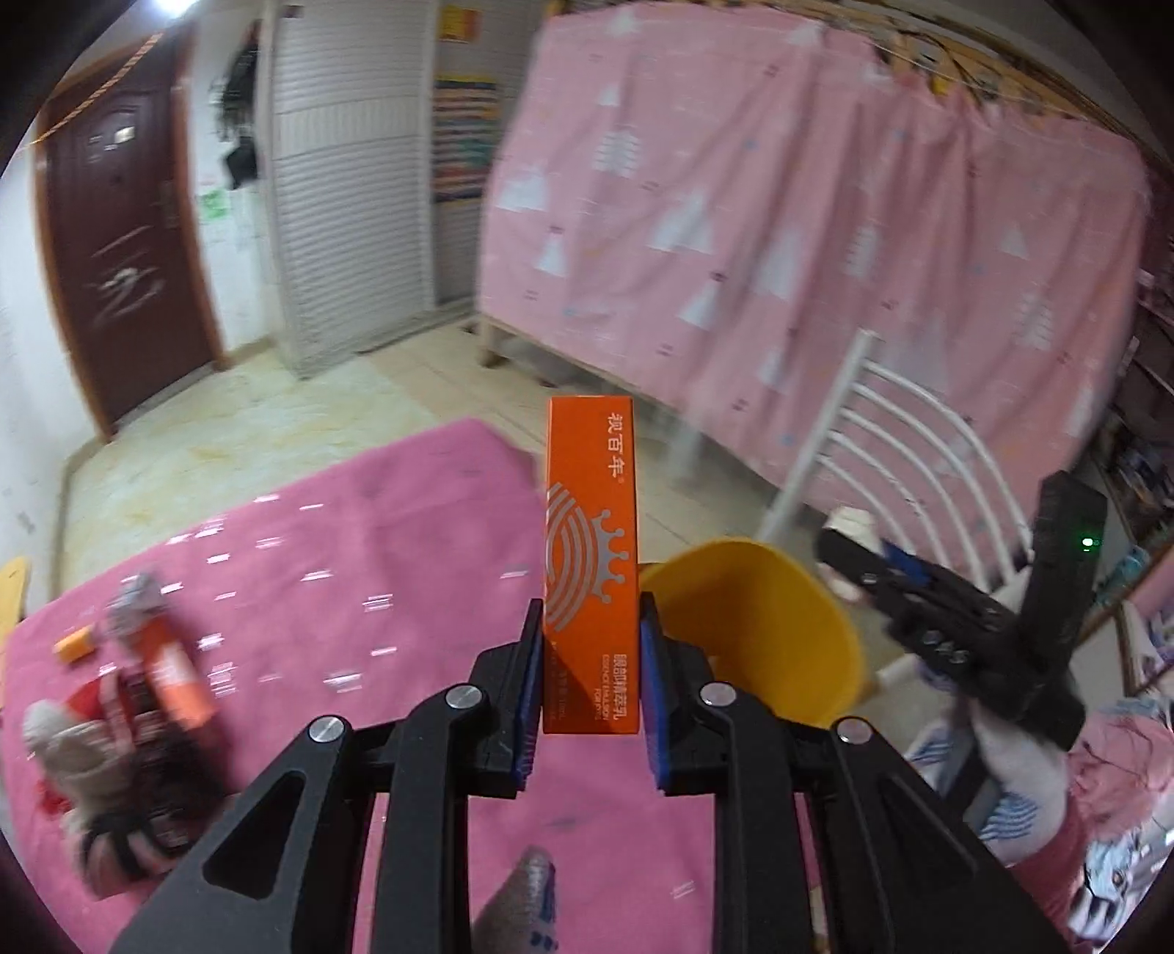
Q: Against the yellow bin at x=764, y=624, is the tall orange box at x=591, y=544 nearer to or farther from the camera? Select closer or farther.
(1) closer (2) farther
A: 1
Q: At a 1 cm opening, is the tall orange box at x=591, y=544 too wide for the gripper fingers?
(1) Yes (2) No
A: 1
